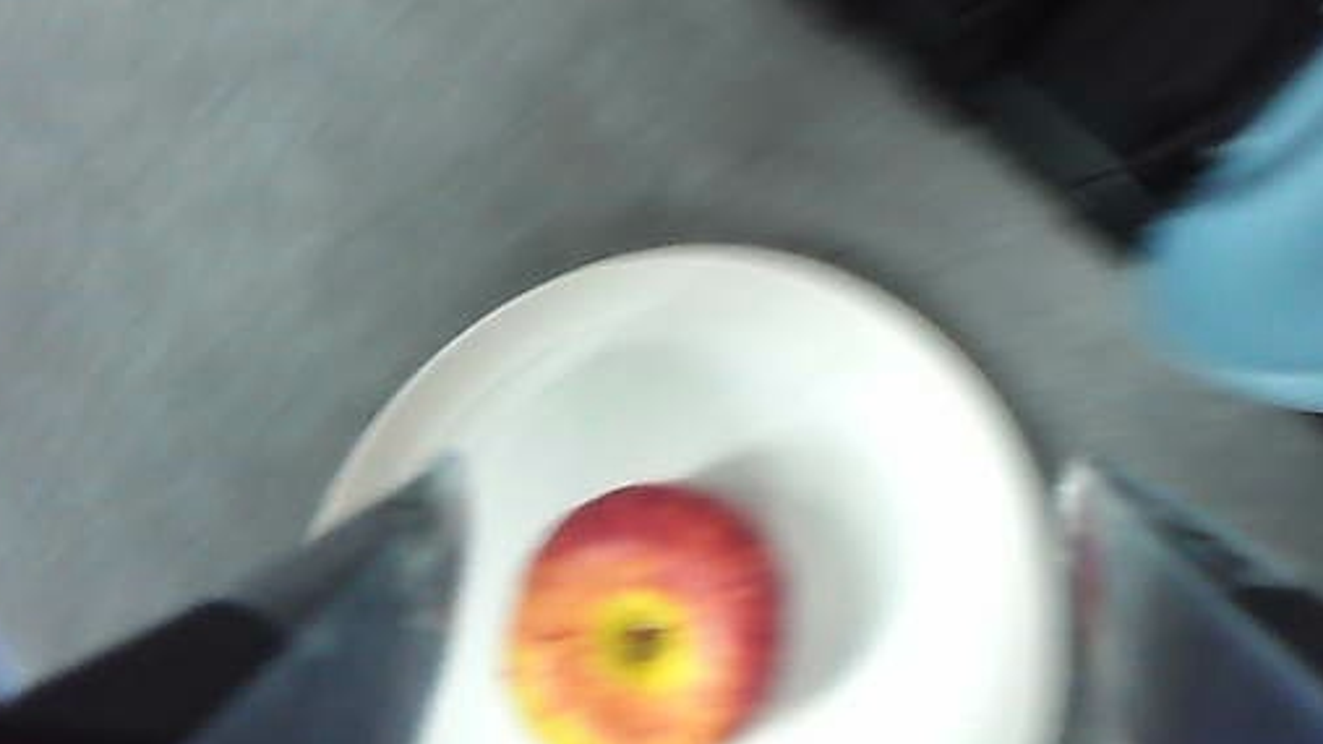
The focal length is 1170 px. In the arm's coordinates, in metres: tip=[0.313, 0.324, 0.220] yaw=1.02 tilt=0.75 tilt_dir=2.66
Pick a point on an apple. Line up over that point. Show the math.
Apple: pixel (643, 633)
Going straight down, the gripper lands at: (811, 635)
Gap right in the image ≈ -0.036 m
Gap up in the image ≈ -0.004 m
Image right, in the arm's axes = (cos(yaw), sin(yaw)) = (cos(1.02), sin(1.02)) = (0.523, 0.852)
Image up, in the arm's axes = (-sin(yaw), cos(yaw)) = (-0.852, 0.523)
Move = gap right × image right + gap up × image up = -0.036 × (0.523, 0.852) + (-0.004) × (-0.852, 0.523) = (-0.015, -0.033) m
Goal = tip + move = (0.313, 0.324) + (-0.015, -0.033) = (0.298, 0.291) m
Distance to move = √((-0.015)² + (-0.033)²) = 0.036 m
Lined up before moving (within 0.02 m)? 0.036 ≥ 0.02, so no
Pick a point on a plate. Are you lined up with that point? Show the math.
Plate: pixel (755, 374)
Going straight down, the gripper lands at: (811, 635)
Gap right in the image ≈ -0.015 m
Gap up in the image ≈ 0.071 m
Image right, in the arm's axes = (cos(yaw), sin(yaw)) = (cos(1.02), sin(1.02)) = (0.523, 0.852)
Image up, in the arm's axes = (-sin(yaw), cos(yaw)) = (-0.852, 0.523)
Move = gap right × image right + gap up × image up = -0.015 × (0.523, 0.852) + 0.071 × (-0.852, 0.523) = (-0.068, 0.024) m
Goal = tip + move = (0.313, 0.324) + (-0.068, 0.024) = (0.245, 0.348) m
Distance to move = √((-0.068)² + 0.024²) = 0.072 m
Lined up (within 0.02 m)? 0.072 ≥ 0.02, so no
